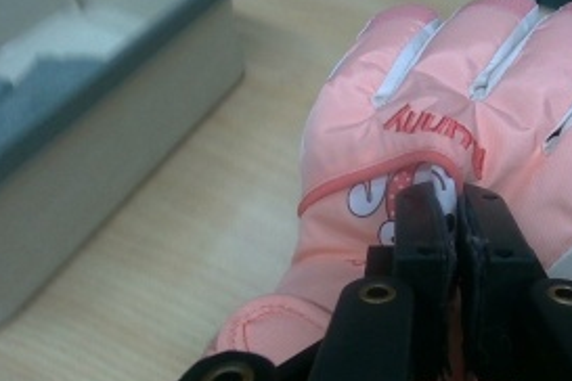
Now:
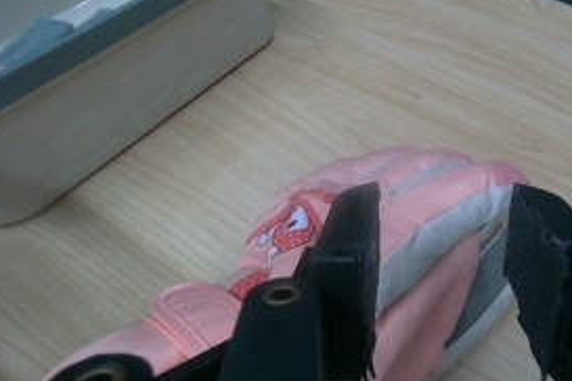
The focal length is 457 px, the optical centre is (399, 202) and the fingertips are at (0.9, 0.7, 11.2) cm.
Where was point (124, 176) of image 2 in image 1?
[108, 257]
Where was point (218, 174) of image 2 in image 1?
[218, 240]
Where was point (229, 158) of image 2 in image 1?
[226, 218]
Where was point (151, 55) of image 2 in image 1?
[127, 117]
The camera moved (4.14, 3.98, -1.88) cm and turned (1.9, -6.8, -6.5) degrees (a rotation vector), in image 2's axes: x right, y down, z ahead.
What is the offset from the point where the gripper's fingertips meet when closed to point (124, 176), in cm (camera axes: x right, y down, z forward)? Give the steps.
Match in image 1: (108, 257)
Lens distortion: small
Without the rotation = (108, 257) rotated by (-1.9, 6.8, 6.5) degrees = (174, 240)
Parallax in y = 240 - 176 = 64 px
Pixels from centre = 240 - 202 = 38 px
Depth = (focal length * move down - pixels from centre * move ahead) / parallax = (457 * 3.98 - 38 * (-1.88)) / 64 = (1818.86 - (-71.44)) / 64 = 1890.3 / 64 = 29.5 cm
Right of the camera = (x - centre x) * depth / focal length = (124 - 399) * 29.5 / 457 = -17.8 cm
Down from the camera = (y - centre y) * depth / focal length = (176 - 202) * 29.5 / 457 = -1.7 cm
From the fingertips = (right, down, depth) - fingertips = (-17.8, -1.7, 29.5) - (0.9, 0.7, 11.2) = (-18.7, -2.4, 18.3) cm
Would closing now pinch that exact spot? no
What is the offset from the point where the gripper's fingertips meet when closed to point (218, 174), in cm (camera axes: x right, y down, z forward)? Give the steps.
Match in image 1: (218, 240)
Lens distortion: small
Without the rotation = (218, 240) rotated by (-1.9, 6.8, 6.5) degrees = (274, 237)
Parallax in y = 237 - 174 = 63 px
Pixels from centre = 237 - 202 = 35 px
Depth = (focal length * move down - pixels from centre * move ahead) / parallax = (457 * 3.98 - 35 * (-1.88)) / 63 = (1818.86 - (-65.8)) / 63 = 1884.66 / 63 = 29.9 cm
Right of the camera = (x - centre x) * depth / focal length = (218 - 399) * 29.9 / 457 = -11.8 cm
Down from the camera = (y - centre y) * depth / focal length = (174 - 202) * 29.9 / 457 = -1.8 cm
From the fingertips = (right, down, depth) - fingertips = (-11.8, -1.8, 29.9) - (0.9, 0.7, 11.2) = (-12.7, -2.5, 18.7) cm
Would closing now pinch that exact spot? no
